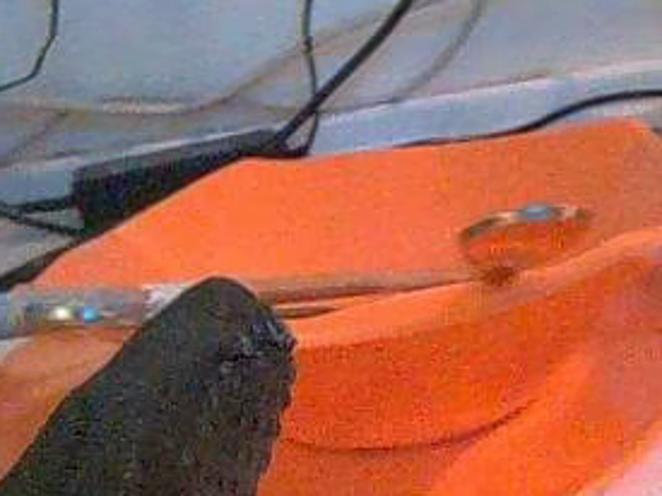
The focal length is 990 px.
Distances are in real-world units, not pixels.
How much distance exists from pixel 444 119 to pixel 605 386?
39.3 cm

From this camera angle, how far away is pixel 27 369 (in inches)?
11.50

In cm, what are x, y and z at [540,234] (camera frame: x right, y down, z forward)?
(6.3, -0.4, 28.7)

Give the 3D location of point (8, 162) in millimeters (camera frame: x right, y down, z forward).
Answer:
(-198, -53, 635)

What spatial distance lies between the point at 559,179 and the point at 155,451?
274 mm

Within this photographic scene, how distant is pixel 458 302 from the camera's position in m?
0.197

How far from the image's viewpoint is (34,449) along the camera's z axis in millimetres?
76

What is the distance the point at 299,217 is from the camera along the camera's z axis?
354mm

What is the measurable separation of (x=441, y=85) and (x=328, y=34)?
0.083 m

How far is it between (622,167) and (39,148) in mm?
427

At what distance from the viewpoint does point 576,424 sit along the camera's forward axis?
0.256m

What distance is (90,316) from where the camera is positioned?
0.717 ft

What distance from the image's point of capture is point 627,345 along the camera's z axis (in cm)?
28.5

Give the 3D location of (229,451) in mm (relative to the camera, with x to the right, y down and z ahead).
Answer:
(-9, 18, 89)

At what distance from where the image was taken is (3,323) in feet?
0.669

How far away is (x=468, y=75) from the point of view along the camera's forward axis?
0.652 meters
